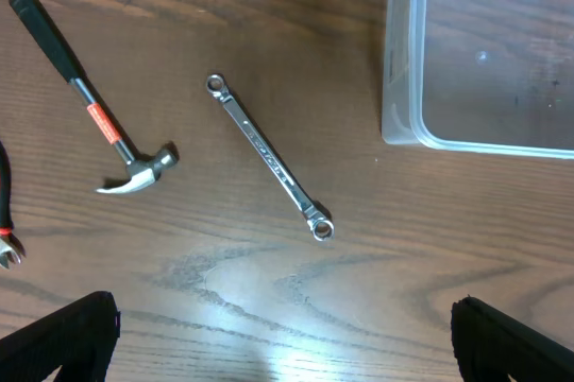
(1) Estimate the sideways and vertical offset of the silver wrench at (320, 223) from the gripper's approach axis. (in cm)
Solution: Right by 3.0 cm, then down by 8.2 cm
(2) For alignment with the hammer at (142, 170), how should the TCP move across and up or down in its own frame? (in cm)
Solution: Left by 11.6 cm, then down by 3.5 cm
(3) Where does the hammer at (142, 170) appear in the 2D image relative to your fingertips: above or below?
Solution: Above
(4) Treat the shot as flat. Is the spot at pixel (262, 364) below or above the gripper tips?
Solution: Below
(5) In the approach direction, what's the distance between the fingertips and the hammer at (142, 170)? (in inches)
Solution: 7.4 in
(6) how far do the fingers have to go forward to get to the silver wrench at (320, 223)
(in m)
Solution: 0.182 m
